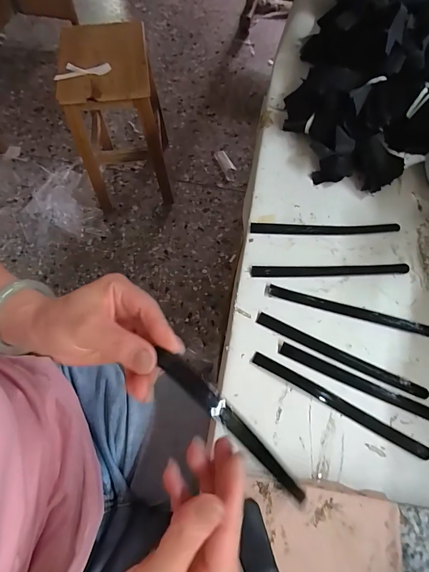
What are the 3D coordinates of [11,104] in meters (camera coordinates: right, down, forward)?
(-0.873, -0.781, 1.482)

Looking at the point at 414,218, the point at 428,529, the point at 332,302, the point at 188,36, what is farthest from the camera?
the point at 188,36

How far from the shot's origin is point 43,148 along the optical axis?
4.641 ft

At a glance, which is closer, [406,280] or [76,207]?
[406,280]

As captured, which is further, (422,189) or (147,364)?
(422,189)

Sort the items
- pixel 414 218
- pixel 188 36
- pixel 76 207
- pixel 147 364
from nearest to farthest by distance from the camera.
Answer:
pixel 147 364 < pixel 414 218 < pixel 76 207 < pixel 188 36

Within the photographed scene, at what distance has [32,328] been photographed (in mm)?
271

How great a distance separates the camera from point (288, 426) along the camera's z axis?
0.326 m

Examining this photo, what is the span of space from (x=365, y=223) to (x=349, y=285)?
9.0 cm

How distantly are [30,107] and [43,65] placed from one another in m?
0.266

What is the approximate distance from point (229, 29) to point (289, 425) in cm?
209.6

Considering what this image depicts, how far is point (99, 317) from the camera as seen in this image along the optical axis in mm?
252

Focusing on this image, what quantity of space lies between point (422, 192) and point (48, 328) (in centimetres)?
46.2

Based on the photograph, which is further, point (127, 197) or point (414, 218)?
point (127, 197)

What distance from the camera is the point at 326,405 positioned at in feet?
1.092

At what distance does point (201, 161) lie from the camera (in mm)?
1411

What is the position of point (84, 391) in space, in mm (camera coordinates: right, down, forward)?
(-157, 127, 416)

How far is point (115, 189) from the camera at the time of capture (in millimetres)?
1356

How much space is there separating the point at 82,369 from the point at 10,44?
80.53 inches

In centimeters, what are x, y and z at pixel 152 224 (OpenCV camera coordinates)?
(-22.7, -22.7, 127.0)

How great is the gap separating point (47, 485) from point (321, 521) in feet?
0.780

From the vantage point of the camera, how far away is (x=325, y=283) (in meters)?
0.390

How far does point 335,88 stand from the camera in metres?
0.411
